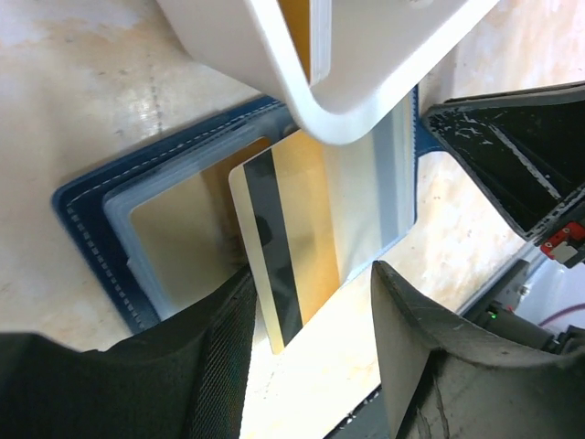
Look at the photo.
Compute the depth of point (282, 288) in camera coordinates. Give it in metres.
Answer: 0.163
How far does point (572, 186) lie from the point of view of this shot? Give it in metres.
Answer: 0.157
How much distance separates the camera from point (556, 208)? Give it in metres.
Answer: 0.156
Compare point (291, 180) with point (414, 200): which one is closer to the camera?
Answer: point (291, 180)
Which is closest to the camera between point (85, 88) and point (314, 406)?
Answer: point (85, 88)
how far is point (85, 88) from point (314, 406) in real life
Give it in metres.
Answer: 0.217
